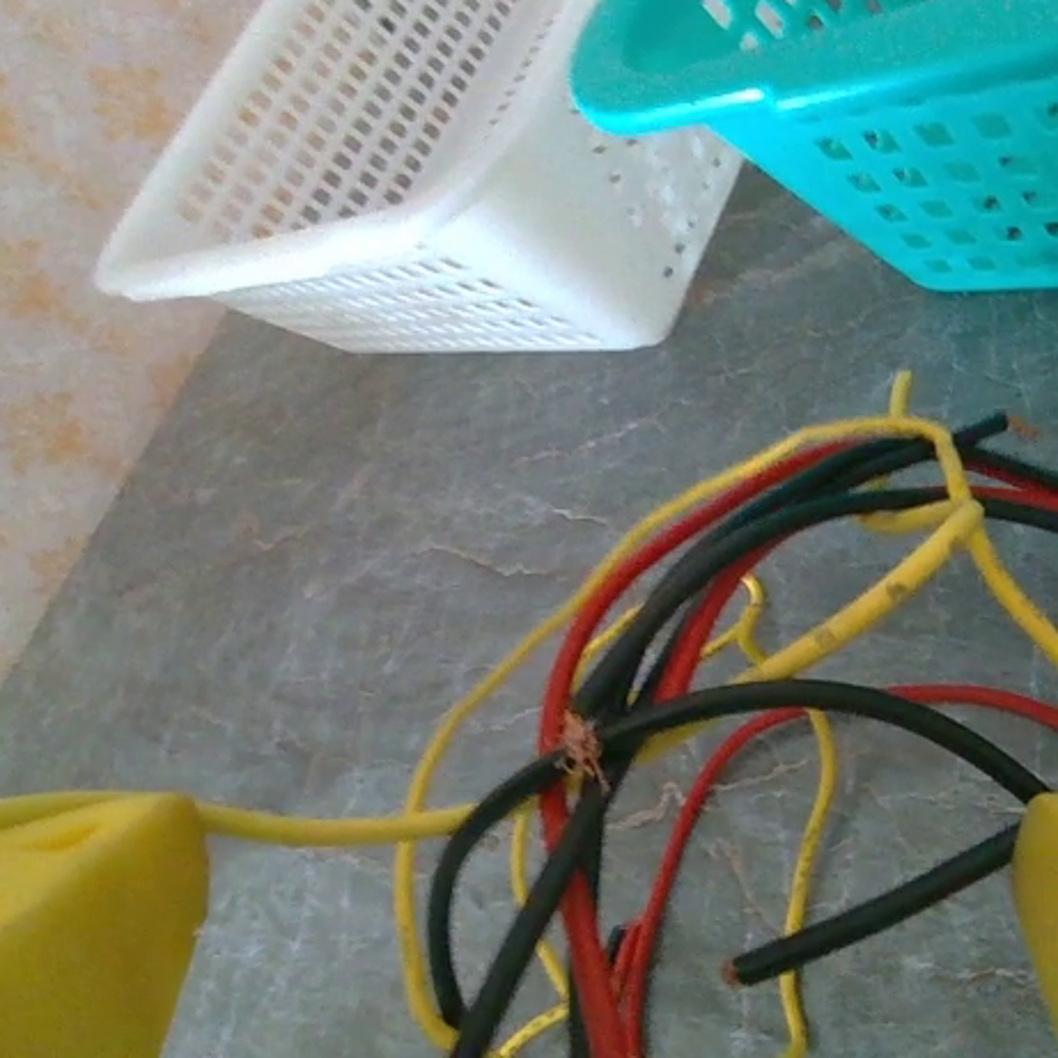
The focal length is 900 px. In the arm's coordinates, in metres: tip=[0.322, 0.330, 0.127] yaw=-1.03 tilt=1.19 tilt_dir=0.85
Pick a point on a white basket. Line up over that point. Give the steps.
White basket: at (386, 180)
Where the gripper would land: (959, 971)
Offset right in the picture ≈ -0.180 m
Offset up in the picture ≈ 0.349 m
Picture right, in the arm's axes = (cos(yaw), sin(yaw)) = (cos(-1.03), sin(-1.03)) = (0.515, -0.857)
Picture up, in the arm's axes = (-sin(yaw), cos(yaw)) = (0.857, 0.515)
Move = offset right × picture right + offset up × picture up = -0.180 × (0.515, -0.857) + 0.349 × (0.857, 0.515) = (0.206, 0.334) m
Target = tip + move = (0.322, 0.330) + (0.206, 0.334) = (0.528, 0.664) m
Distance to move = √(0.206² + 0.334²) = 0.392 m
Lined up before the move (within 0.02 m)? 0.392 ≥ 0.02, so no
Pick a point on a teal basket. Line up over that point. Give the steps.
Teal basket: at (1015, 122)
Where the gripper would land: (959, 971)
Offset right in the picture ≈ 0.062 m
Offset up in the picture ≈ 0.113 m
Picture right, in the arm's axes = (cos(yaw), sin(yaw)) = (cos(-1.03), sin(-1.03)) = (0.515, -0.857)
Picture up, in the arm's axes = (-sin(yaw), cos(yaw)) = (0.857, 0.515)
Move = offset right × picture right + offset up × picture up = 0.062 × (0.515, -0.857) + 0.113 × (0.857, 0.515) = (0.129, 0.005) m
Target = tip + move = (0.322, 0.330) + (0.129, 0.005) = (0.451, 0.335) m
Distance to move = √(0.129² + 0.005²) = 0.129 m
Lined up before the move (within 0.02 m)? 0.129 ≥ 0.02, so no
